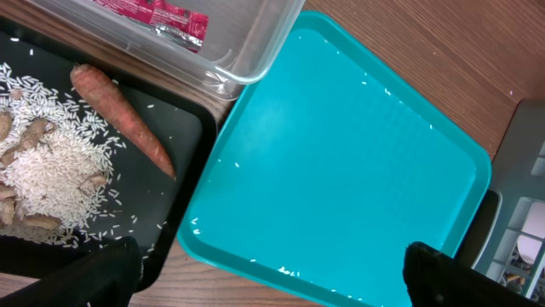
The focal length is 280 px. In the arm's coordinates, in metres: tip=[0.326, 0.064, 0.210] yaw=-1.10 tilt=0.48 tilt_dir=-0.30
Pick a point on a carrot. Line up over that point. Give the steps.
Carrot: at (97, 89)
Going straight down, the gripper lands at: (205, 164)
Offset right in the picture ≈ -0.091 m
Offset up in the picture ≈ 0.070 m
Picture right, in the arm's axes = (cos(yaw), sin(yaw)) = (cos(-1.10), sin(-1.10)) = (0.454, -0.891)
Picture up, in the arm's axes = (-sin(yaw), cos(yaw)) = (0.891, 0.454)
Move = offset right × picture right + offset up × picture up = -0.091 × (0.454, -0.891) + 0.070 × (0.891, 0.454) = (0.021, 0.113) m
Target = tip + move = (0.326, 0.064) + (0.021, 0.113) = (0.347, 0.177) m
Length of the move = √(0.021² + 0.113²) = 0.115 m
Lined up to begin with (within 0.02 m)? 0.115 ≥ 0.02, so no
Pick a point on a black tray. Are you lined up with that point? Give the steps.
Black tray: at (156, 196)
Going straight down, the gripper lands at: (205, 164)
Offset right in the picture ≈ -0.050 m
Offset up in the picture ≈ -0.033 m
Picture right, in the arm's axes = (cos(yaw), sin(yaw)) = (cos(-1.10), sin(-1.10)) = (0.454, -0.891)
Picture up, in the arm's axes = (-sin(yaw), cos(yaw)) = (0.891, 0.454)
Move = offset right × picture right + offset up × picture up = -0.050 × (0.454, -0.891) + (-0.033) × (0.891, 0.454) = (-0.052, 0.030) m
Target = tip + move = (0.326, 0.064) + (-0.052, 0.030) = (0.274, 0.094) m
Length of the move = √((-0.052)² + 0.030²) = 0.060 m
Lined up (within 0.02 m)? 0.060 ≥ 0.02, so no
